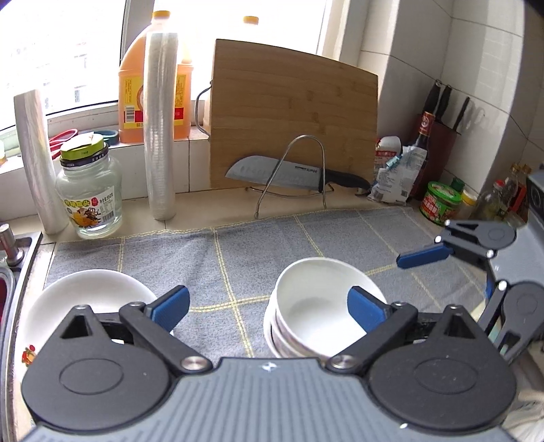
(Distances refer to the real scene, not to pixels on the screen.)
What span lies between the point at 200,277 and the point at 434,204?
0.566m

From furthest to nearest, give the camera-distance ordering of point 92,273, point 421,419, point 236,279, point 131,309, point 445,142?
point 445,142, point 236,279, point 92,273, point 131,309, point 421,419

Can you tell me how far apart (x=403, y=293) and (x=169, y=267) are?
0.352 meters

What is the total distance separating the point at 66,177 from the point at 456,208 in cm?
82.0

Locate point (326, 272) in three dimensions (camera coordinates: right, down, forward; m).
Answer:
(0.060, 0.045, 0.255)

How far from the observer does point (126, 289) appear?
0.243 m

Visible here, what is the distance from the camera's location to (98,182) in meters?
0.304

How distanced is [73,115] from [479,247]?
2.284ft

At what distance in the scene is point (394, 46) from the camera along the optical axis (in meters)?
0.446

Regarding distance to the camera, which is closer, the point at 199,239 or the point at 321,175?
the point at 199,239

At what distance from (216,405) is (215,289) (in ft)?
0.927

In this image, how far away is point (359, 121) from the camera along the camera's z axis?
0.477 metres

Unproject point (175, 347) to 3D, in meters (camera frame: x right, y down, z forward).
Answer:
(-0.028, 0.036, 0.066)

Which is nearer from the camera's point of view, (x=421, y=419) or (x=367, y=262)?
(x=421, y=419)

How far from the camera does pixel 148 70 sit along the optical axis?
0.877 feet

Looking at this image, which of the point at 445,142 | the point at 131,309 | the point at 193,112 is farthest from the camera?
the point at 445,142

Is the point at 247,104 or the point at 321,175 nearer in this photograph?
the point at 247,104

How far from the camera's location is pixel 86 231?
0.333 meters

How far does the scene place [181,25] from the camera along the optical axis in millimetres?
327

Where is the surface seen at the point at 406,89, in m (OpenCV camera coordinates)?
(0.372, -0.376, 0.536)

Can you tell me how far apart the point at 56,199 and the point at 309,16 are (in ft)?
2.403

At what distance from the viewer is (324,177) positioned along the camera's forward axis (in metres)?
0.462

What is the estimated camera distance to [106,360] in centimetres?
5.1
